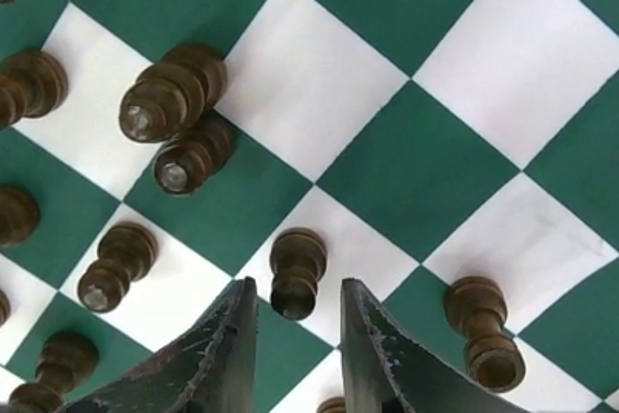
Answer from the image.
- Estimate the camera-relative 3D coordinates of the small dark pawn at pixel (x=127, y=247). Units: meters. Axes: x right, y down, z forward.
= (-0.049, 0.010, 0.158)
